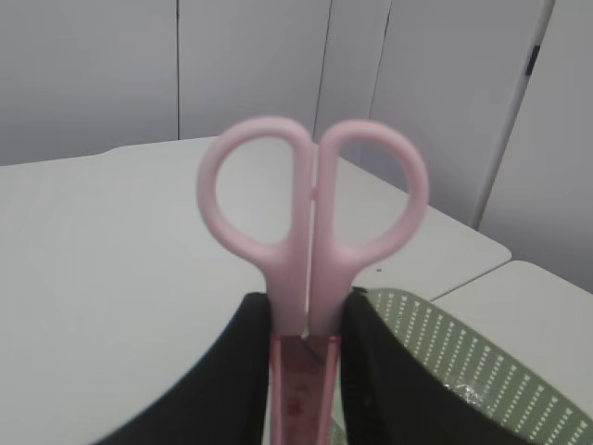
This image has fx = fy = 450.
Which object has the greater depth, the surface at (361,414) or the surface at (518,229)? The surface at (518,229).
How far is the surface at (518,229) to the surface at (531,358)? Approximately 37.8 cm.
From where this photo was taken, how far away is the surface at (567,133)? Approximately 73.4 cm.
